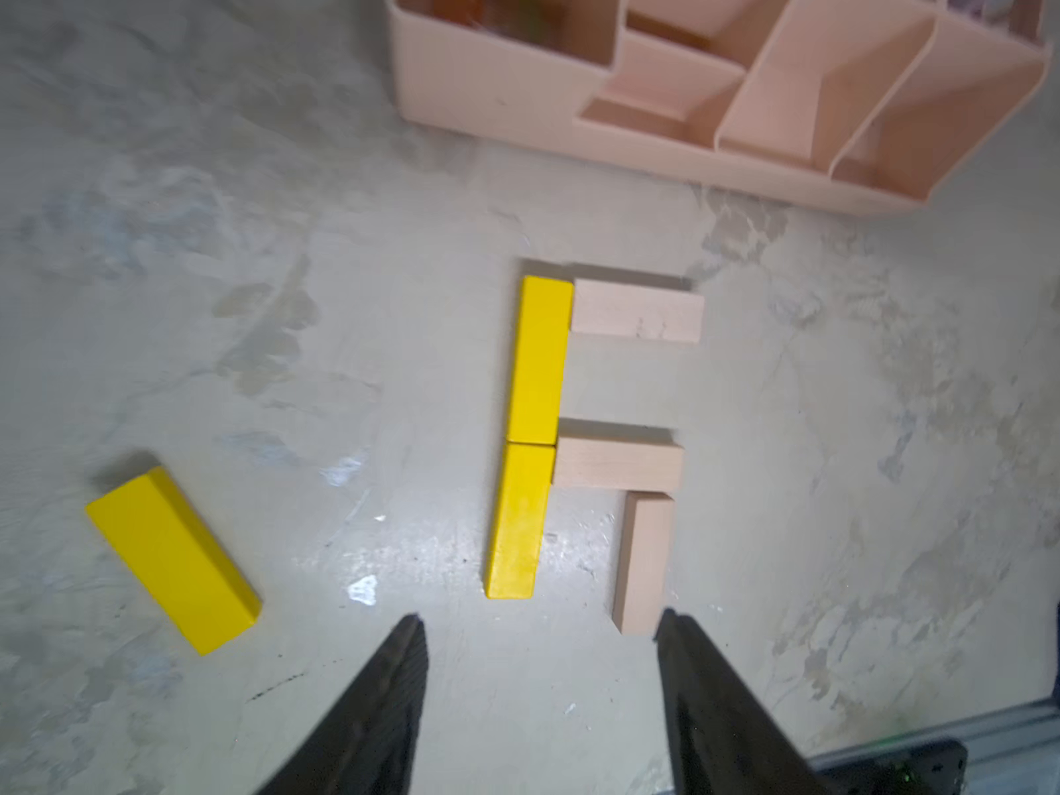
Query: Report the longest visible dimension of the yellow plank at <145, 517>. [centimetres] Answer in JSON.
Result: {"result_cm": 8.7}
